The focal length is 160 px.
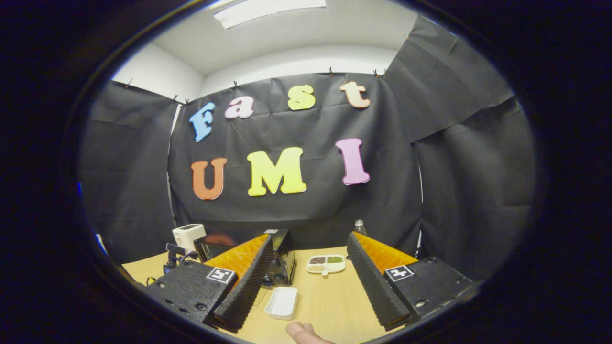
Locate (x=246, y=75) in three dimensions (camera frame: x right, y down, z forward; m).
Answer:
(-0.609, -1.145, 1.143)

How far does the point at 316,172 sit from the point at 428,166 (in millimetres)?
697

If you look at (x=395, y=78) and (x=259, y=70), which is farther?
(x=259, y=70)

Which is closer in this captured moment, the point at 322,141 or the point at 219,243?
the point at 219,243

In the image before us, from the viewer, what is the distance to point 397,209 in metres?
0.827

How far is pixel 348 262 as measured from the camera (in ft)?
1.829

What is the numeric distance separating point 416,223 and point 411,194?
0.241 m

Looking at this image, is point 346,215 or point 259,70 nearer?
point 346,215

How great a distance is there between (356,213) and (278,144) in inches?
26.77

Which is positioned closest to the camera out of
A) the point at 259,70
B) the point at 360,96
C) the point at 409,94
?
the point at 409,94

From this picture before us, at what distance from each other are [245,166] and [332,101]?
0.771 meters

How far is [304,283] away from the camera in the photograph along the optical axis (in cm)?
42.0

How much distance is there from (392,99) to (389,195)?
81.3 centimetres

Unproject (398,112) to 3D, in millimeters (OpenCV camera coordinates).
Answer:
(668, -518, 891)

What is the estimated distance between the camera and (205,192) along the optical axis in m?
0.911

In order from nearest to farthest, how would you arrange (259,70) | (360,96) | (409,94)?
1. (409,94)
2. (360,96)
3. (259,70)

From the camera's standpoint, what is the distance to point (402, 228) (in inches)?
31.85

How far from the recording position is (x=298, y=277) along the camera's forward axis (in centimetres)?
46.7

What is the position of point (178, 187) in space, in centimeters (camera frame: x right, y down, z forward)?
(-106.9, 11.2, 93.3)

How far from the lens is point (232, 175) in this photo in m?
0.917

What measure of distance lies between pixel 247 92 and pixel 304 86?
0.449 m

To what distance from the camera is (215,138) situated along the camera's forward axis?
0.965 meters

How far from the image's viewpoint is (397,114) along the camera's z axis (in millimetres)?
895
